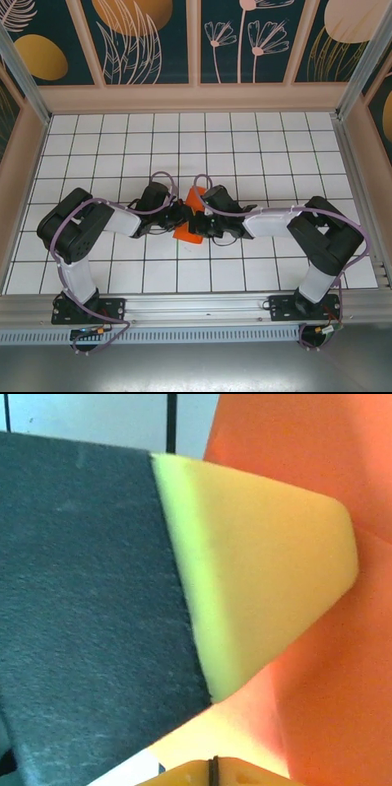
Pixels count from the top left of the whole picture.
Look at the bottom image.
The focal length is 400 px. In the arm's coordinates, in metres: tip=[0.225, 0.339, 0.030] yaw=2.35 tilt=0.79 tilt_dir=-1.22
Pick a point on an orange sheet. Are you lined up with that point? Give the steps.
Orange sheet: pixel (389, 689)
Where the gripper would land if lowered straight down: (261, 752)
Offset right in the image ≈ 0.032 m
Offset up in the image ≈ 0.024 m
Image right, in the arm's axes = (cos(yaw), sin(yaw)) = (cos(2.35), sin(2.35)) = (-0.703, 0.711)
Image up, in the arm's axes = (-sin(yaw), cos(yaw)) = (-0.711, -0.703)
Move = offset right · image right + offset up · image up = 0.032 · (-0.703, 0.711) + 0.024 · (-0.711, -0.703) = (-0.040, 0.006) m
Target = tip + move = (0.225, 0.339) + (-0.040, 0.006) = (0.185, 0.345) m
Length of the move = √((-0.040)² + 0.006²) = 0.040 m
Lined up (within 0.02 m)? 0.040 ≥ 0.02, so no
